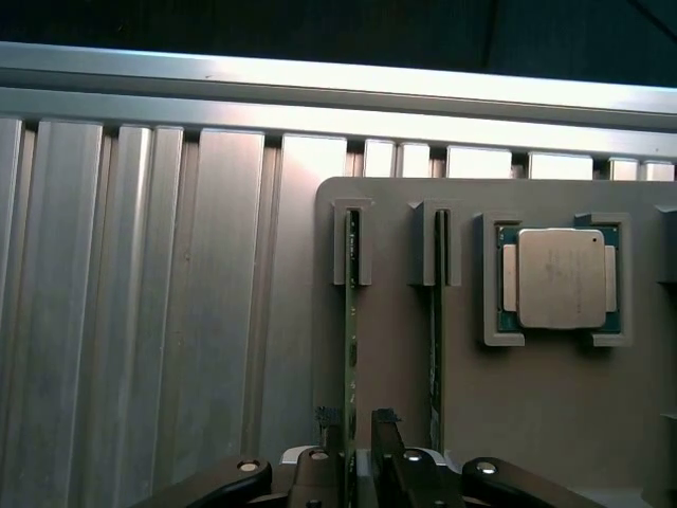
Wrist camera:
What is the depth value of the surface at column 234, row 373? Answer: 19.5 cm
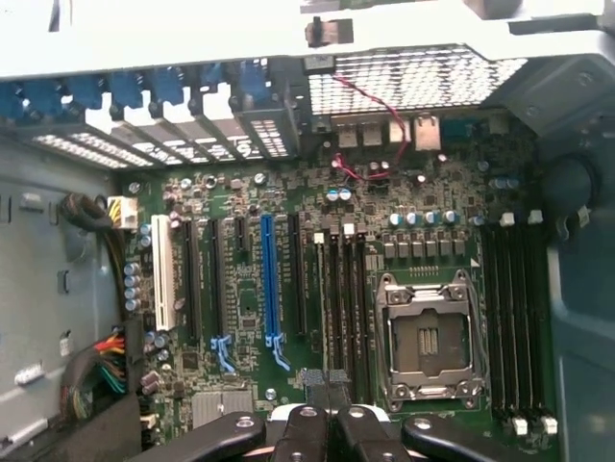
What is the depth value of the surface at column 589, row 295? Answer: 24.6 cm
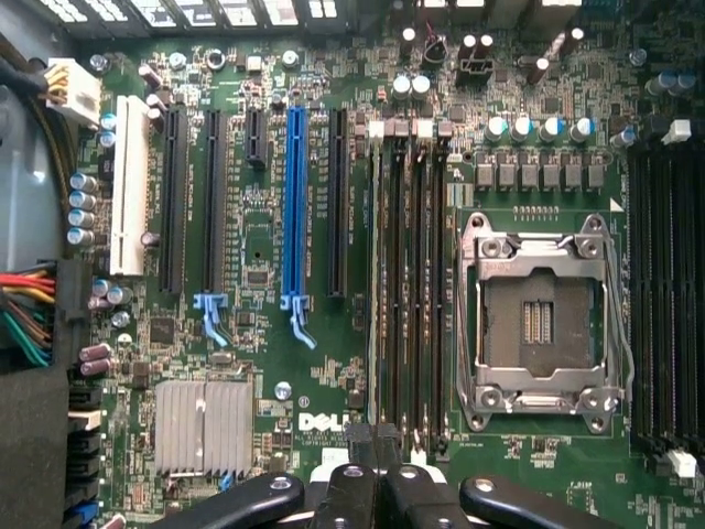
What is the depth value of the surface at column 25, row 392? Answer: 16.9 cm
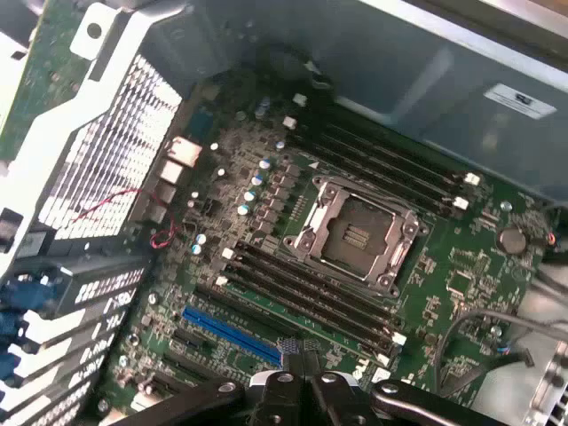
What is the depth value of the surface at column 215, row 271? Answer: 29.3 cm
